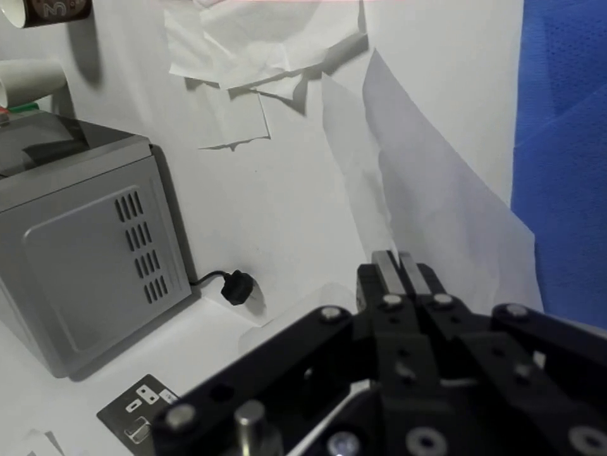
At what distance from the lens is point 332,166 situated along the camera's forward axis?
1.466 ft

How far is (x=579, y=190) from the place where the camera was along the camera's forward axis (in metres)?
0.30

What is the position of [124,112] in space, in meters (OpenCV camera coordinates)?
(-0.275, -0.178, 0.671)

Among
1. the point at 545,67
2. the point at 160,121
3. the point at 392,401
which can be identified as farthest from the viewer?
the point at 160,121

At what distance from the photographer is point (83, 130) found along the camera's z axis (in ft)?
2.29

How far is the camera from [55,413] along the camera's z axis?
60.1 centimetres

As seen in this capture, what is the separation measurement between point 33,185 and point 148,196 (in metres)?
0.15

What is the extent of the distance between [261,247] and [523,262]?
0.34 m

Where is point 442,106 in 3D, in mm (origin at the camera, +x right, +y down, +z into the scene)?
(112, -97, 345)

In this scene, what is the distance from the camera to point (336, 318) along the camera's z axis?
0.12 m

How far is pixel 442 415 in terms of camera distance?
76 millimetres

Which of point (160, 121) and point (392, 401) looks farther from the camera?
point (160, 121)

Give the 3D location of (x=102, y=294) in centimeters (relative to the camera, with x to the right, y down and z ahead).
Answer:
(-28.8, 9.5, 62.3)

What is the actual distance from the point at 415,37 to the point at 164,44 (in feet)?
1.11

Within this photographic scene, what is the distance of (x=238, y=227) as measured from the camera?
610 mm

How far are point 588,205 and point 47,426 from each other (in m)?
0.67

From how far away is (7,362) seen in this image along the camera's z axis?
69.8 centimetres

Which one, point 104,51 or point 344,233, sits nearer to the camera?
point 344,233

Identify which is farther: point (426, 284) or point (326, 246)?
point (326, 246)

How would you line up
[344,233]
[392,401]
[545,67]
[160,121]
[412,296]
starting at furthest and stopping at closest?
[160,121], [344,233], [545,67], [412,296], [392,401]

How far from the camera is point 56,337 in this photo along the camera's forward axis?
23.12 inches

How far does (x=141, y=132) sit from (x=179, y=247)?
204 mm

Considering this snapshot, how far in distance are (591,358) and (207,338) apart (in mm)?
647
